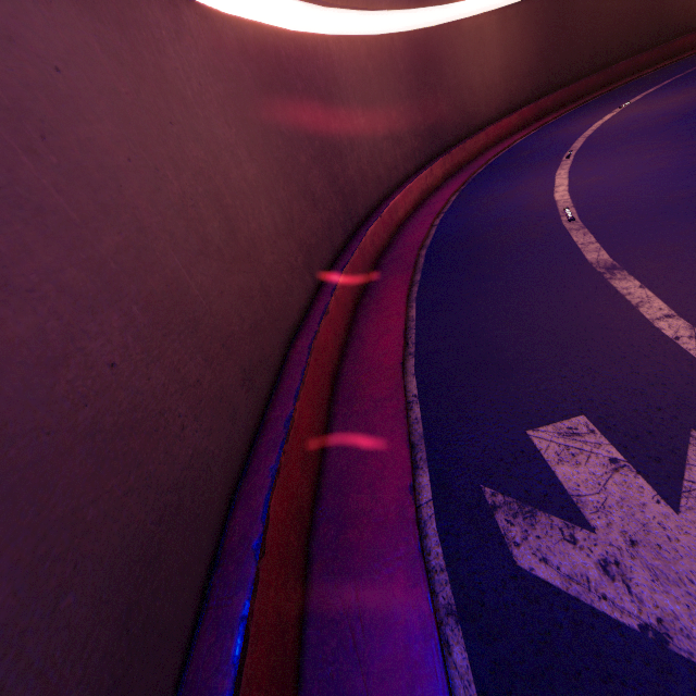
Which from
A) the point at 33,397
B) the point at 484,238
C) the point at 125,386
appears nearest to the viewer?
the point at 33,397

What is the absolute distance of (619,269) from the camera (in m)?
8.38

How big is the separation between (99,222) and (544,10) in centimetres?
3659

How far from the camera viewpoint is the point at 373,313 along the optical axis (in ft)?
34.3

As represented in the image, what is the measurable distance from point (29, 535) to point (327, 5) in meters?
17.3

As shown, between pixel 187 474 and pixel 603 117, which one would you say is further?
pixel 603 117

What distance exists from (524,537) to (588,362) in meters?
3.62

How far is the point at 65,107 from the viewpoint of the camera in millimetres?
3641

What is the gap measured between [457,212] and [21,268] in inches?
641

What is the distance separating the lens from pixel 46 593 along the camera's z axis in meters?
2.37

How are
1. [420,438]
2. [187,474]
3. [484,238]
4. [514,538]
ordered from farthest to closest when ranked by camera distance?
[484,238] > [420,438] > [514,538] > [187,474]

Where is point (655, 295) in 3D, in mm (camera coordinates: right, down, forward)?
(6383, -1096, 7230)

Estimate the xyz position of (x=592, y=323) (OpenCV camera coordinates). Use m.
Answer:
(5.03, -0.50, 7.18)

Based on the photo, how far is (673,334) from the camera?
6254 mm

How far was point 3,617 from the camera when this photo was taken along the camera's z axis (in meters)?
2.13

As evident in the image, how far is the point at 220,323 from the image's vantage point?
17.6ft

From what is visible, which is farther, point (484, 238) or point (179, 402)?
point (484, 238)

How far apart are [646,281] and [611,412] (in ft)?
13.7

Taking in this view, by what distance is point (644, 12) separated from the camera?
28.9 meters

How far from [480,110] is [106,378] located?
29.8m

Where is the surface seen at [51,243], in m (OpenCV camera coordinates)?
(-2.69, -0.95, 3.15)

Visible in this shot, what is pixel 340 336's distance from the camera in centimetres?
931

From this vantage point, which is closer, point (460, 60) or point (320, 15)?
point (320, 15)
